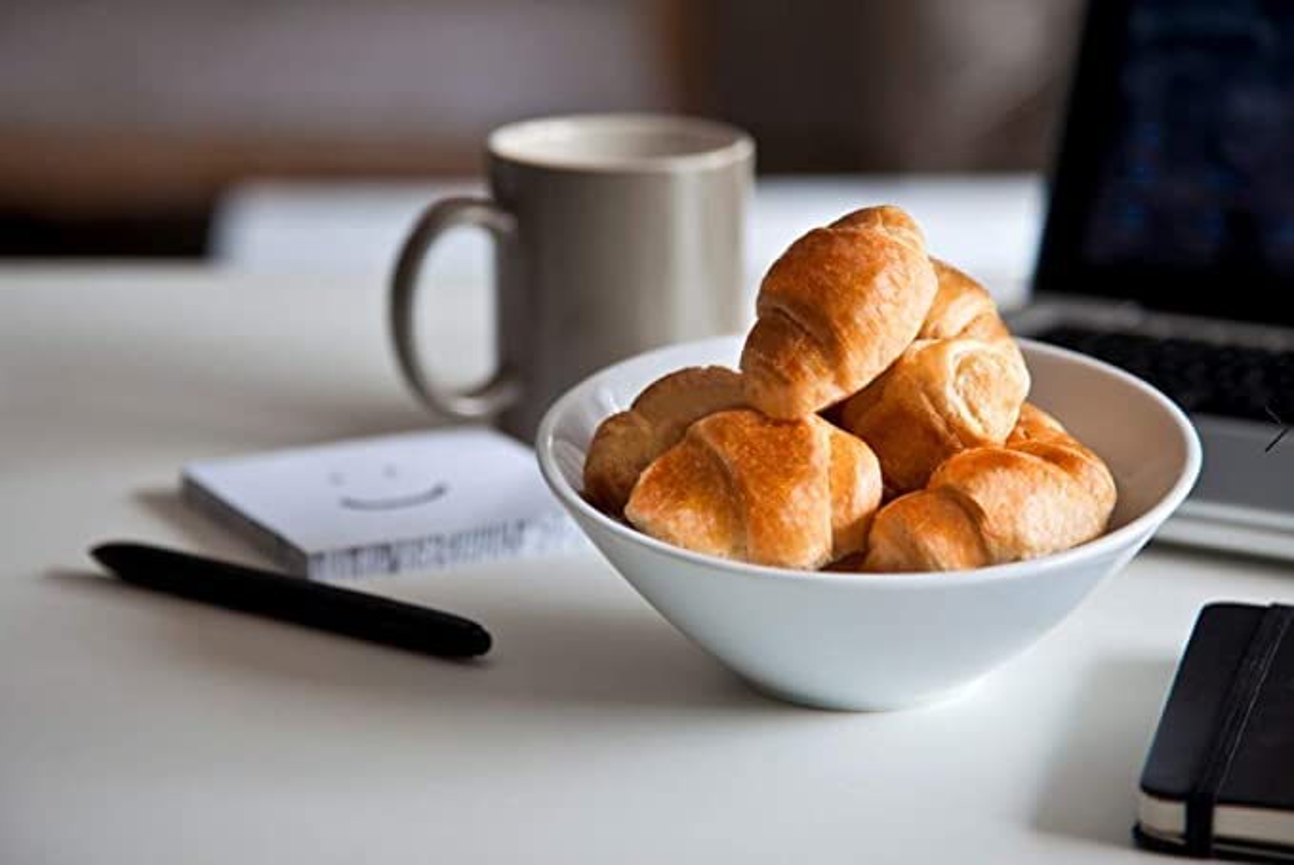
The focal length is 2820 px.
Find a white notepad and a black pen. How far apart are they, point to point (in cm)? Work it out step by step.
White notepad: at (385, 503), depth ≈ 92.0 cm
Black pen: at (296, 601), depth ≈ 83.9 cm
Difference across the image ≈ 3.3 cm
Depth difference = 92.0 - 83.9 = 8.1 cm
Distance = sqrt(difference across the image^2 + depth difference^2) = sqrt(3.3^2 + 8.1^2) = 8.7 cm
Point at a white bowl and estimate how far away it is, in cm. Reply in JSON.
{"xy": [885, 612], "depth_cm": 72.8}
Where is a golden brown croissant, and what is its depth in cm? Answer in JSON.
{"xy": [761, 490], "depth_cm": 74.2}
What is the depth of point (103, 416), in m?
1.05
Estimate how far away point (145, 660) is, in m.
0.82
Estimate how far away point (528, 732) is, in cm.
77.8
